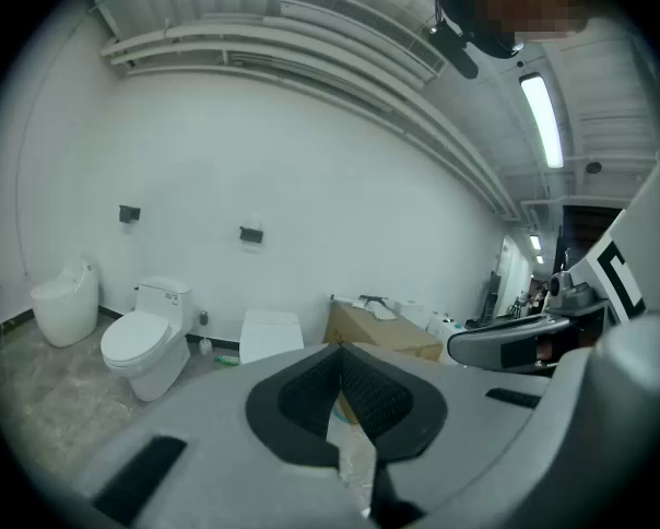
What is the depth value of the point at [264, 307]? Reply in plain English. That's 1.38 m.
The point at [470, 305] is how far from the camera? Reply in plain English. The point at [470, 305] sits about 2.49 m away.
what is distance between the point at [384, 138] and the point at [389, 253]
Reply in plain English. About 1.24 m apart.
What's the straight distance from the point at [363, 286] over to the point at [339, 227]? Reply in plain English. Somewhere around 0.64 m.
distance from camera to the point at [303, 290]? Reply in plain English. The camera is 1.46 m from the point at [303, 290].
What depth does the camera see the point at [339, 227] at? Reply in plain English. Depth: 1.46 m.
Estimate the true distance between the point at [264, 307] and the point at [303, 290]. Reply in plain English. Approximately 0.37 m.
